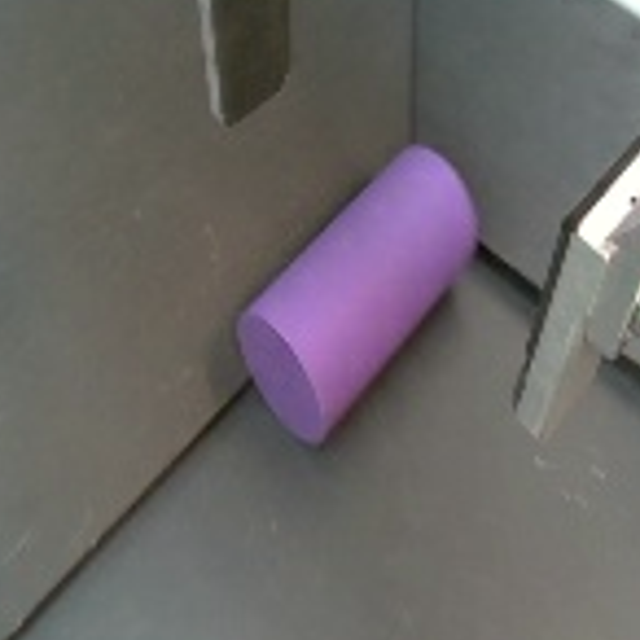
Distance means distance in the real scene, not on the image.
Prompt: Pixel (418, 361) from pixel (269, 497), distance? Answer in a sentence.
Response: The estimated distance from pixel (269, 497) to pixel (418, 361) is 3.3 inches.

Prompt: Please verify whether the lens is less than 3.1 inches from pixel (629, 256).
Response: No

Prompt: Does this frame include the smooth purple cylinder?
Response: Yes

